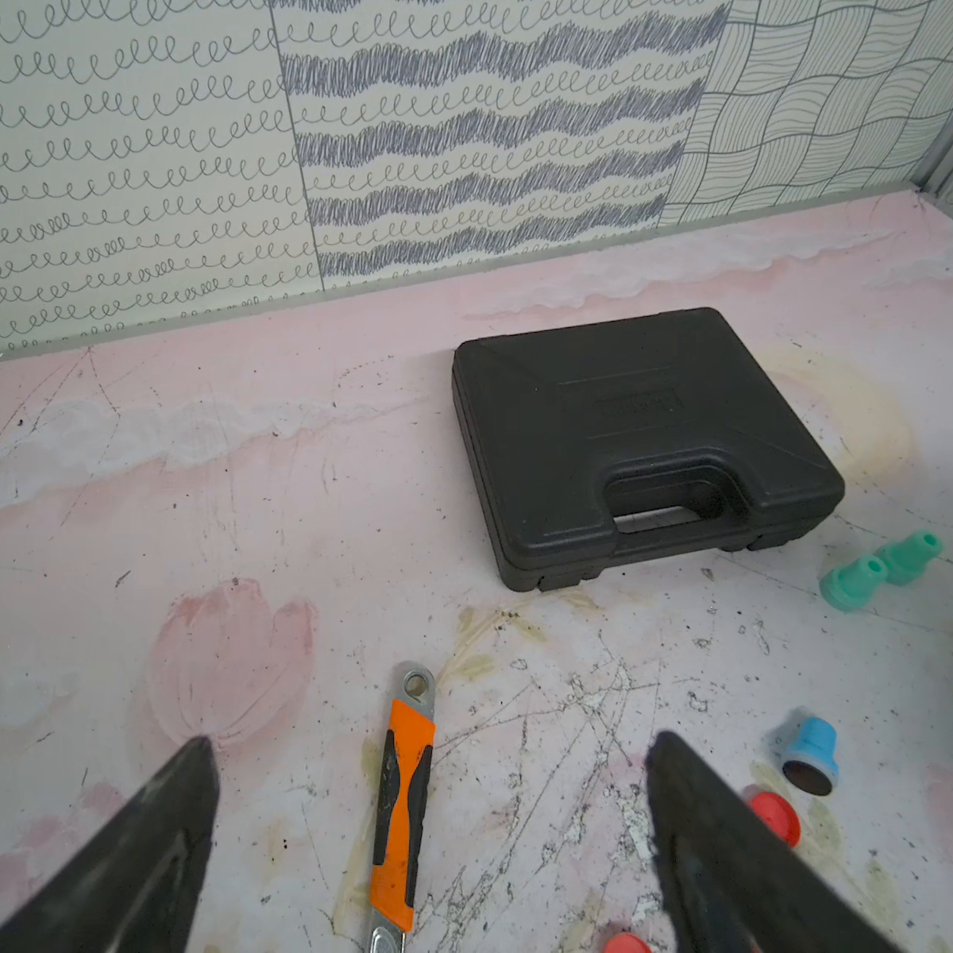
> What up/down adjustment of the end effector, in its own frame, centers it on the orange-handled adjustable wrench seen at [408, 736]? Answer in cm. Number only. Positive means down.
+18.6
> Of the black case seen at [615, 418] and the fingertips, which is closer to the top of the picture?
the black case seen at [615, 418]
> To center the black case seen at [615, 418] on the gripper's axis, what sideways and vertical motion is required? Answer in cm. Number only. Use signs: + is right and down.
+12.9, +5.7
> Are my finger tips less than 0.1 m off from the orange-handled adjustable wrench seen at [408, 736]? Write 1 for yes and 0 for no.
0
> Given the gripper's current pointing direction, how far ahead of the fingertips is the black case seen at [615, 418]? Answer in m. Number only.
0.290
